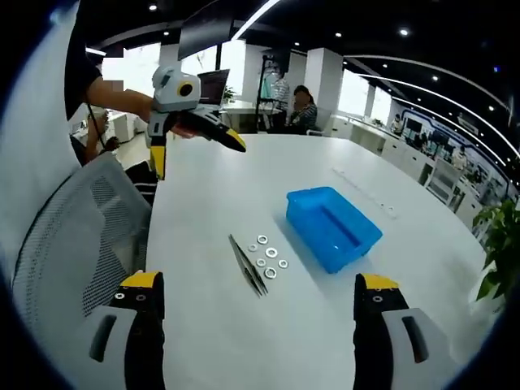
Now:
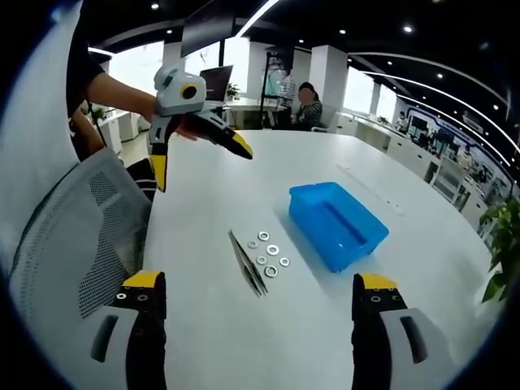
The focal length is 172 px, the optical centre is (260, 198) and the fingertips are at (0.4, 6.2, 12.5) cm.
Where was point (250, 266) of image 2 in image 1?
[250, 268]
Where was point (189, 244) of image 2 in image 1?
[190, 248]
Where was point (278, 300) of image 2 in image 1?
[276, 300]
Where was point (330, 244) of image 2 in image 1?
[326, 246]
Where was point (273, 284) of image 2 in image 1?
[272, 285]
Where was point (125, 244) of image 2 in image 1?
[124, 246]
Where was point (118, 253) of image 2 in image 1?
[118, 255]
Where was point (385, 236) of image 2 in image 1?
[379, 238]
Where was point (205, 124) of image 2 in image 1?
[200, 121]
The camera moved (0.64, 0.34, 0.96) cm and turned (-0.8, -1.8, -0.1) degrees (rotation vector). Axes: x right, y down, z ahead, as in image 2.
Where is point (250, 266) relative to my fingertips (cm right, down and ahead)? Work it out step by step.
In image 1: (250, 268)
Lens distortion: small
Corrected for the turn = (250, 268) rotated by (0.8, 1.8, 0.1) degrees = (255, 265)
Parallax in x = 255 - 250 = 5 px, too small to triangulate
Estimated depth ≈ 23.0 cm
Right of the camera ≈ -1.5 cm
Down from the camera ≈ 9.6 cm
From the fingertips = (right, down, depth) - fingertips = (-1.5, 9.6, 23.0) - (0.4, 6.2, 12.5) = (-1.9, 3.4, 10.5) cm
Is that point where the fingertips would close? no
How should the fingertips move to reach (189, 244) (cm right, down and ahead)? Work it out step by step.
In image 1: (190, 248)
Lens distortion: small
Corrected for the turn = (190, 248) rotated by (0.8, 1.8, 0.1) degrees = (196, 245)
Parallax in x = 196 - 189 = 7 px, too small to triangulate
Estimated depth ≈ 24.7 cm
Right of the camera ≈ -11.2 cm
Down from the camera ≈ 7.3 cm
From the fingertips = (right, down, depth) - fingertips = (-11.2, 7.3, 24.7) - (0.4, 6.2, 12.5) = (-11.6, 1.1, 12.2) cm
Is that point where the fingertips would close? no
